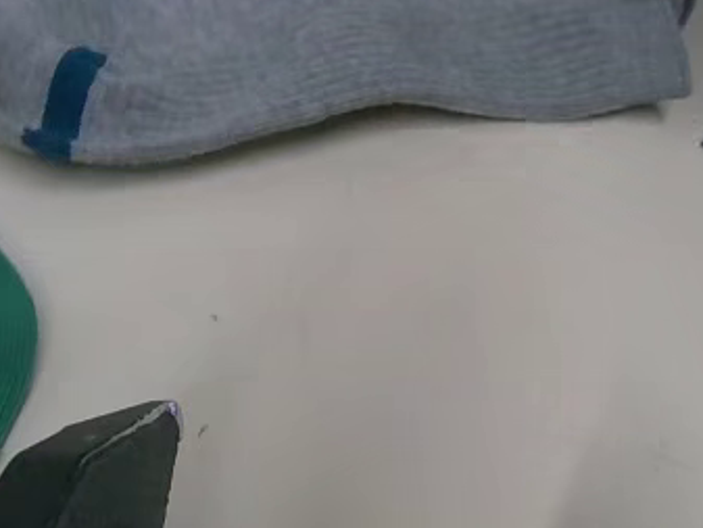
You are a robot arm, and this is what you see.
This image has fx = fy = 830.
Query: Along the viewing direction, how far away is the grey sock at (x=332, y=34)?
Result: I'd estimate 211 millimetres.
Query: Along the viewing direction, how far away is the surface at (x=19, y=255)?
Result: I'd estimate 168 millimetres.
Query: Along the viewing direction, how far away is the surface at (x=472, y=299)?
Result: I'd estimate 174 millimetres.
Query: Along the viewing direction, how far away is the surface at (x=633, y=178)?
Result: I'd estimate 206 millimetres.
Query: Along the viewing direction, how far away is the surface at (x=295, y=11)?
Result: I'd estimate 219 millimetres.
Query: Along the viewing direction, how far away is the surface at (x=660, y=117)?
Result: I'd estimate 222 millimetres.
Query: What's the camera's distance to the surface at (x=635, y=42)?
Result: Roughly 222 millimetres.
